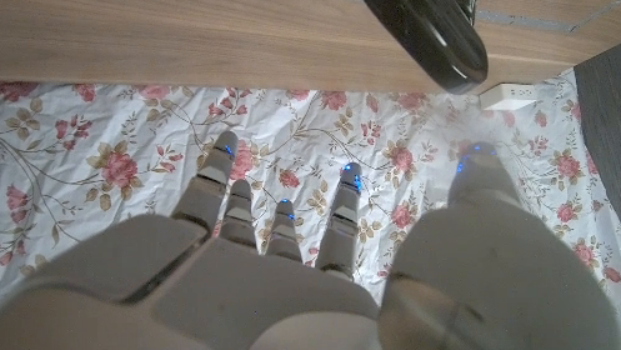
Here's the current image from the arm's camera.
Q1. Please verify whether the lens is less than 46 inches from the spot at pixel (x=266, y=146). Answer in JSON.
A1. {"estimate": true}

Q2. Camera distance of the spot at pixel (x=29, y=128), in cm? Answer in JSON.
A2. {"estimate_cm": 48.8}

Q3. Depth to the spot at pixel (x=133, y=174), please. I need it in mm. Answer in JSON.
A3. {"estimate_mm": 515}

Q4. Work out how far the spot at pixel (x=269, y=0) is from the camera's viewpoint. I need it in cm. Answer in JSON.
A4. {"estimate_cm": 39.0}

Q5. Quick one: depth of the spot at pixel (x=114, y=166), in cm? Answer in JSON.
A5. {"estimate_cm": 51.0}

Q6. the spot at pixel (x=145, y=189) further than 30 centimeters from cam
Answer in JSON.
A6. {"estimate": true}

